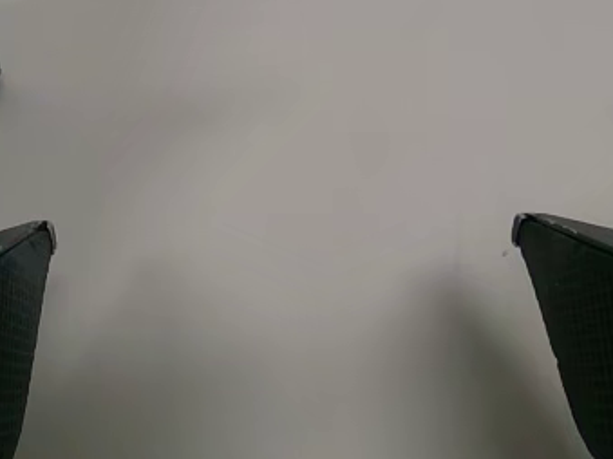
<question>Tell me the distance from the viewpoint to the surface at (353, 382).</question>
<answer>It's 10.9 cm away.</answer>
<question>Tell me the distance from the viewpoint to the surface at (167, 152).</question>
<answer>It's 13.7 cm away.</answer>
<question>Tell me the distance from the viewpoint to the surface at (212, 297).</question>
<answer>It's 11.6 cm away.</answer>
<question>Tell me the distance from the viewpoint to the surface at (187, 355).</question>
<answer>It's 10.9 cm away.</answer>
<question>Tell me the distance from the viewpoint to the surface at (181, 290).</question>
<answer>It's 11.6 cm away.</answer>
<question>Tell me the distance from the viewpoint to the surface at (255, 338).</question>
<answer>It's 11.3 cm away.</answer>
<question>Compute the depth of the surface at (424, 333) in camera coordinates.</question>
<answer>Around 11.4 cm.</answer>
